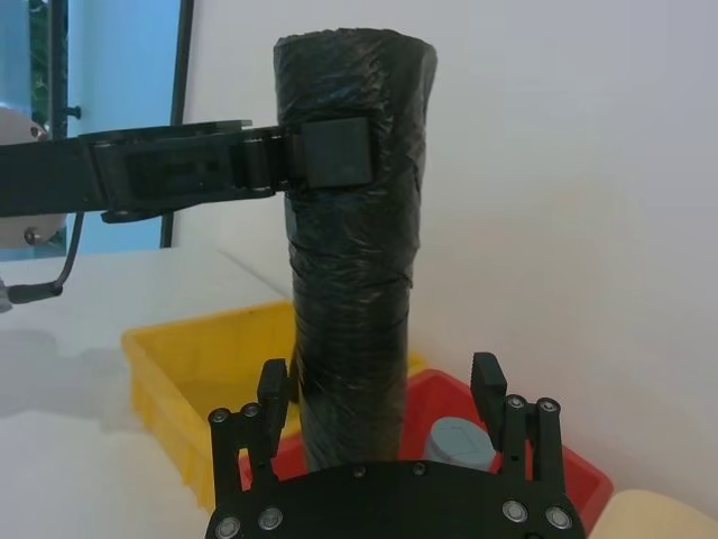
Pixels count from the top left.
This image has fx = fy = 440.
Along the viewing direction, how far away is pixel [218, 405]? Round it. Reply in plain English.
Seen from the camera, pixel [218, 405] lies at a depth of 43 cm.
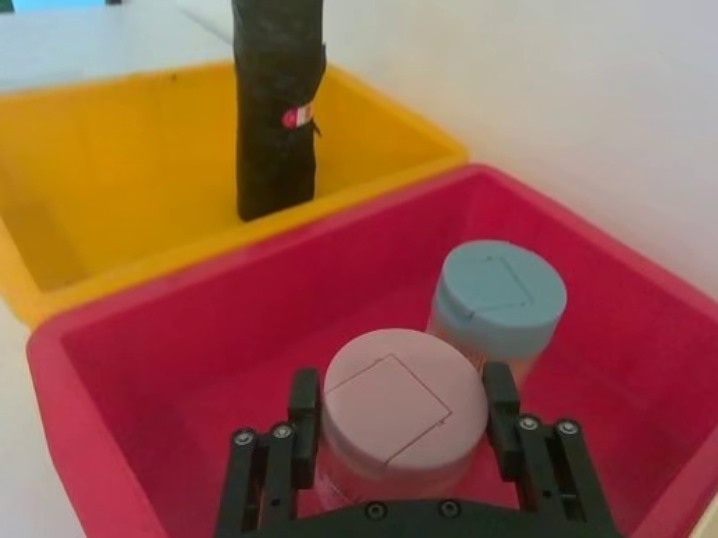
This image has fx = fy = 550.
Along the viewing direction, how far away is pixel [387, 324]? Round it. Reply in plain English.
Seen from the camera, pixel [387, 324] lies at a depth of 30 cm.
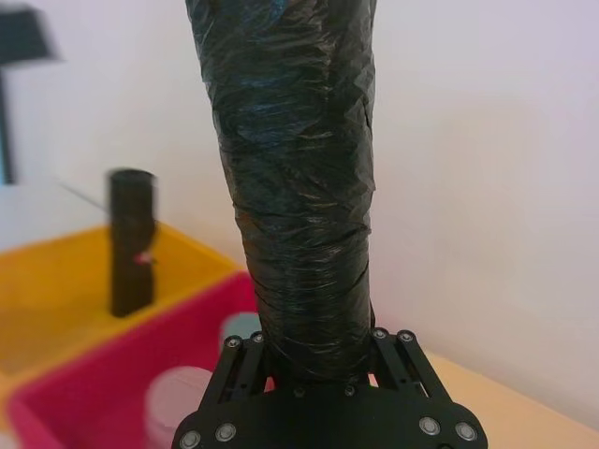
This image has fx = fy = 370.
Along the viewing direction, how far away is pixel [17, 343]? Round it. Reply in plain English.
Seen from the camera, pixel [17, 343] lies at a depth of 35 cm.
